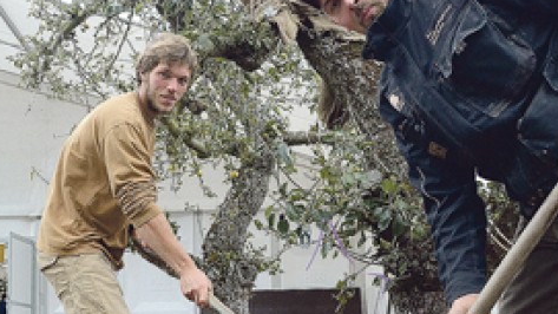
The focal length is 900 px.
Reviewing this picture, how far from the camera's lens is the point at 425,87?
2.20 meters

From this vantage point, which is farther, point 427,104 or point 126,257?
point 126,257

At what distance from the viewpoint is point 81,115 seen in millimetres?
15084

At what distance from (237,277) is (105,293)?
3.71 m

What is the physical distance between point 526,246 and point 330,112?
2.42 metres

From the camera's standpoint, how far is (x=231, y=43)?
4387 millimetres

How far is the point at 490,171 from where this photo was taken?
2250mm

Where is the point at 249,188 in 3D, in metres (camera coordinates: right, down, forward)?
(-0.21, 0.23, 6.55)

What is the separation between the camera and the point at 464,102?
6.96 ft

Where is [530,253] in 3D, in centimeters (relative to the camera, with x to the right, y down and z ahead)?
(55, 21, 196)

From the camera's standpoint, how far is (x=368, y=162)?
378 centimetres

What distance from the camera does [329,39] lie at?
13.1 feet

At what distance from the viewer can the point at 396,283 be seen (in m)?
3.85

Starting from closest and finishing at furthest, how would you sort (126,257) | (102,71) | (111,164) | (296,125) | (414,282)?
(111,164) → (414,282) → (102,71) → (296,125) → (126,257)

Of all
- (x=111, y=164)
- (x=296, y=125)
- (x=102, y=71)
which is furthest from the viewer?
(x=296, y=125)

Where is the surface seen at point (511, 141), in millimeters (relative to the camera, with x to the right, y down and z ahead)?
(544, -37, 2098)

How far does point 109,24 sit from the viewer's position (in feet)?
16.0

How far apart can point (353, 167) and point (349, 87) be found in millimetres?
531

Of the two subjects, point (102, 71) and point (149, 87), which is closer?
point (149, 87)

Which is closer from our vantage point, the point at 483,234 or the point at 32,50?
the point at 483,234

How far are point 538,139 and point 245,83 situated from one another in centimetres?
305

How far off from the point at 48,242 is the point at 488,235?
1.73 m

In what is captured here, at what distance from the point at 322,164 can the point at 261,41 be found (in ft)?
3.69
